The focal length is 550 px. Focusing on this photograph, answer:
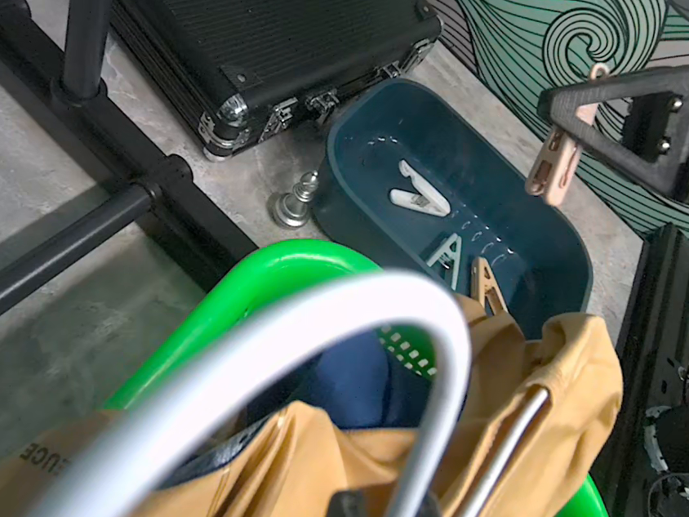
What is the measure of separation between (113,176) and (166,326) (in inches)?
4.04

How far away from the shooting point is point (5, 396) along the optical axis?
31.7cm

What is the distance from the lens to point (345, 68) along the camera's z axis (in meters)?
0.46

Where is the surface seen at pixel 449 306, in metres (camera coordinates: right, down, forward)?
(0.015, 0.006, 0.076)

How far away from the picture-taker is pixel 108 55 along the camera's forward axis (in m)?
0.43

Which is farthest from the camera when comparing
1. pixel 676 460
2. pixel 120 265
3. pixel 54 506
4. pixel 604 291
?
pixel 604 291

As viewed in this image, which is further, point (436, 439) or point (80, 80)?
point (80, 80)

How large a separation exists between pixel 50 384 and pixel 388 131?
33.3 cm

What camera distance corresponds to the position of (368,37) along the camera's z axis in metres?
0.49

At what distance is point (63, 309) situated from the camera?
1.132 feet

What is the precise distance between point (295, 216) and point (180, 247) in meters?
0.09

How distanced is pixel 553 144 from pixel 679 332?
396 millimetres

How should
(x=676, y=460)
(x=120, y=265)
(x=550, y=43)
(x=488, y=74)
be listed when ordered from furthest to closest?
(x=488, y=74) > (x=550, y=43) > (x=676, y=460) > (x=120, y=265)

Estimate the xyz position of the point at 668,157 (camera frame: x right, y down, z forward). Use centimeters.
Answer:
(17.1, -5.0, 27.6)

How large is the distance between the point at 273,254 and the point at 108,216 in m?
0.12

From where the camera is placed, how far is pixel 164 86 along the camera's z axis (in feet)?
1.38

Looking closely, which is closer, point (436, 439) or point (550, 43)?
point (436, 439)

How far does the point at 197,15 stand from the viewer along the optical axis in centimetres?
40.4

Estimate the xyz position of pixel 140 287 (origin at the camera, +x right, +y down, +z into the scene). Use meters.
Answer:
(-0.132, 0.016, 0.369)

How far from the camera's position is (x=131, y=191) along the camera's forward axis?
35.6 centimetres

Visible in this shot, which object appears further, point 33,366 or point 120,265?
point 120,265

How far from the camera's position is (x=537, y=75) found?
27.04 inches

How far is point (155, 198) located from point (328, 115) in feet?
0.58
